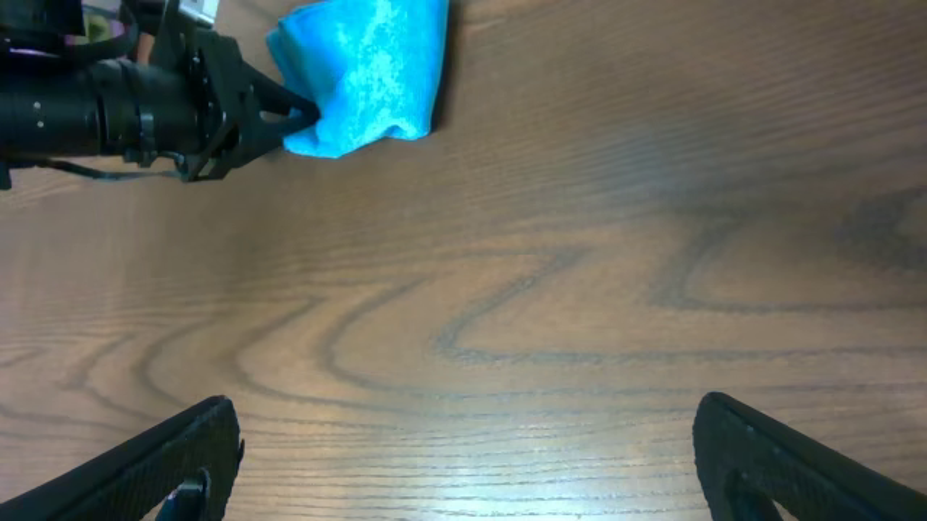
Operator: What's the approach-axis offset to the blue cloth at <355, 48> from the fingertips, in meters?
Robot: 0.302 meters.
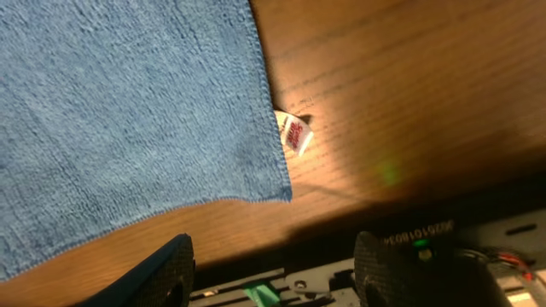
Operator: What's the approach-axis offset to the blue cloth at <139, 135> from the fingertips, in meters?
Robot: 0.085 meters.
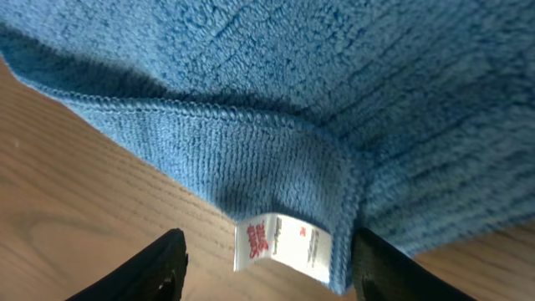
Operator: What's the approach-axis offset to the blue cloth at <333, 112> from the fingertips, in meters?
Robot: 0.012 meters.
